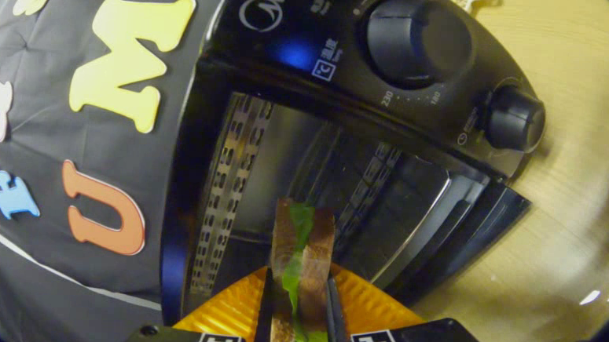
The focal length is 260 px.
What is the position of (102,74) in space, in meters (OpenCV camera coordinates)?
(-0.450, -0.246, 0.389)

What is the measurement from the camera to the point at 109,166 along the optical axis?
0.471 meters

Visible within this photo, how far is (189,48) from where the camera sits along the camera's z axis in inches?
16.34

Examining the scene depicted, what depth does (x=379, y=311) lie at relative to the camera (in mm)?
86

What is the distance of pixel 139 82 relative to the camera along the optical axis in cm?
43.4

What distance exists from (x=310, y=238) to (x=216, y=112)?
8.3cm

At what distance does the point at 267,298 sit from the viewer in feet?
0.330

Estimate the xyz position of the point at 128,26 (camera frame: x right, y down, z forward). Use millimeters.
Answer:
(-372, -354, 351)

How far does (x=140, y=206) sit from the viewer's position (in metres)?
0.525

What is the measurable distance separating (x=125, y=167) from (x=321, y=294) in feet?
1.862

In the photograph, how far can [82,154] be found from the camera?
0.445 m

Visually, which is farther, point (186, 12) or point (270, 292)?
point (186, 12)

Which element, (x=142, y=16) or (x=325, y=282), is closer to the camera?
(x=325, y=282)

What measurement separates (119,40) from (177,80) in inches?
7.67

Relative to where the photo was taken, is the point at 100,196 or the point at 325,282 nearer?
the point at 325,282

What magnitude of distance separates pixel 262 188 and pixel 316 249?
362mm

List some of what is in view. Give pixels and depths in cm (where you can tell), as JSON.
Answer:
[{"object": "sandwich", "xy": [302, 250], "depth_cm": 12.2}, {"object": "open oven", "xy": [338, 116]}]

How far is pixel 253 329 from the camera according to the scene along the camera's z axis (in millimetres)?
74
